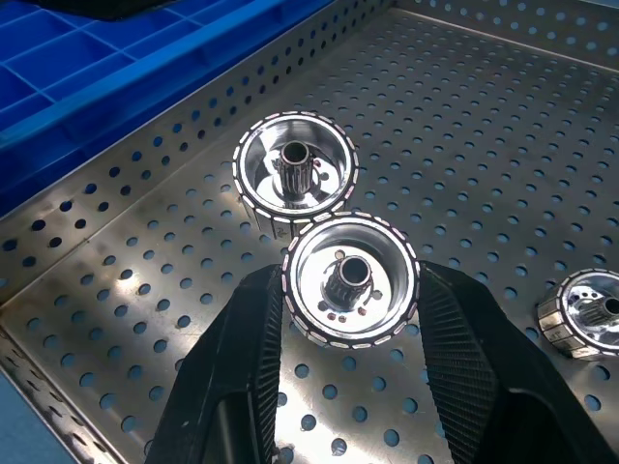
How far back from the lens is point column 496, row 112?
=> 11.2 inches
Compute the depth of point column 221, row 350 in camera coordinates.
=> 2.6 inches
Estimate how far from the lens point column 364, row 412 is.
=> 6.7 inches
Say how far point column 496, row 112 is from point column 53, row 200.
=> 11.7 inches
How far does the camera sit from point column 142, row 383?
=> 7.0 inches
Report the depth value at point column 53, row 200.
=> 7.7 inches
